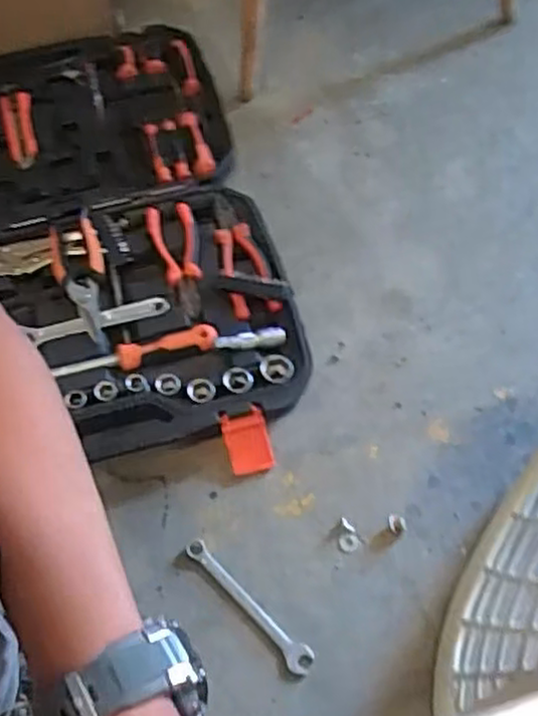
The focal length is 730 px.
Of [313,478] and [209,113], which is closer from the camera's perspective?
[313,478]

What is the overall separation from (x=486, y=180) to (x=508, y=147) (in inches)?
2.48

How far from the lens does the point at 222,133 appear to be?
92.4 cm

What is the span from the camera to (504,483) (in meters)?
0.73

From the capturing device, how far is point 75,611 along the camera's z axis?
305 mm

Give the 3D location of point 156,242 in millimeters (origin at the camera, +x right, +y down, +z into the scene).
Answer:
(-132, -135, 846)

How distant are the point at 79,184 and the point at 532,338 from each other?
57.9cm

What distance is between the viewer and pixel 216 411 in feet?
2.41

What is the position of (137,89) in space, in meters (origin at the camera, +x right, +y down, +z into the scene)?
(-0.183, -0.372, 1.001)

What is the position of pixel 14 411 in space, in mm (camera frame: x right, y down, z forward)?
(-123, 26, 347)

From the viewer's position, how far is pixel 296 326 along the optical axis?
0.78m

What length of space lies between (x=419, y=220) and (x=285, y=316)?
24.1cm

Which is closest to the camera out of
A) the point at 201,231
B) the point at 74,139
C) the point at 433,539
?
the point at 433,539

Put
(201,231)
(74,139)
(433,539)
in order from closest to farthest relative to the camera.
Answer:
(433,539), (201,231), (74,139)

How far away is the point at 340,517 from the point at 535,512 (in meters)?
0.18

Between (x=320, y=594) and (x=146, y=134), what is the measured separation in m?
0.61

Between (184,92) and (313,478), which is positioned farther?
(184,92)

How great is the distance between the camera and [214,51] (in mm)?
1143

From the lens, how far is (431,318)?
2.726 ft

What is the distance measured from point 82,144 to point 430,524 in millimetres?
632

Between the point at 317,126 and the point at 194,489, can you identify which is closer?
the point at 194,489

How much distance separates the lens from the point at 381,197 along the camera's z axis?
0.91m

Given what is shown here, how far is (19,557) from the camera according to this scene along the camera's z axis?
31.5 cm
